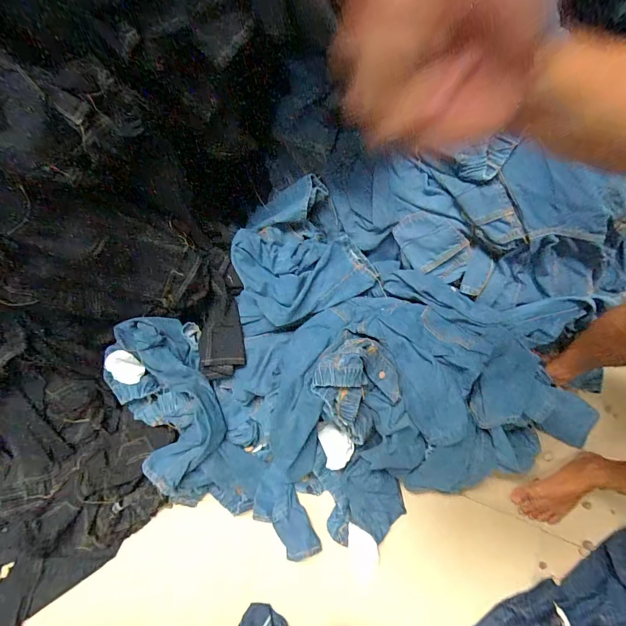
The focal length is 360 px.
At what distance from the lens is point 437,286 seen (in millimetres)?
724

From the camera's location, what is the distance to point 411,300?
0.734 metres

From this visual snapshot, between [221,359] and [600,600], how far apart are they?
98.1 centimetres

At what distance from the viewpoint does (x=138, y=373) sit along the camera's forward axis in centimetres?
86.6

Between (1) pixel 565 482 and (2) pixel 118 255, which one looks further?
(1) pixel 565 482

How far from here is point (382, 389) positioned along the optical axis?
70.1 cm

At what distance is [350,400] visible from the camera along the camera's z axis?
67.9cm

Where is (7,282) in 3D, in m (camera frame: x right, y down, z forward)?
(-0.567, -0.058, 0.701)

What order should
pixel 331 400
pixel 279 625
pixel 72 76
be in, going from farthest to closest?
pixel 279 625
pixel 331 400
pixel 72 76

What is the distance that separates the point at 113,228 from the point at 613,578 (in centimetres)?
130.7

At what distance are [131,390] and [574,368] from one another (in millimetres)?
1051

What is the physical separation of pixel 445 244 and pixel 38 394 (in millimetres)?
952

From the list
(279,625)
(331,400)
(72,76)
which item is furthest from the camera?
(279,625)

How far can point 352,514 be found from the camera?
0.821 m

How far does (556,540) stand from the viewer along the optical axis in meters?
0.824

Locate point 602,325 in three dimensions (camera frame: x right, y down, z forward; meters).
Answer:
(0.601, 0.026, 0.709)

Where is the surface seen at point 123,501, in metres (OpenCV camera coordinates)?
(-0.436, 0.438, 0.854)

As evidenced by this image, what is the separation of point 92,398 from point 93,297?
0.281 metres

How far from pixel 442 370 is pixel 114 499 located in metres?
0.786

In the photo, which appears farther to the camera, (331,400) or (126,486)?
(126,486)

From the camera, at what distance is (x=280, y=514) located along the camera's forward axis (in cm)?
83.5

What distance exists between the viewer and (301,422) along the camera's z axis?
0.717 metres
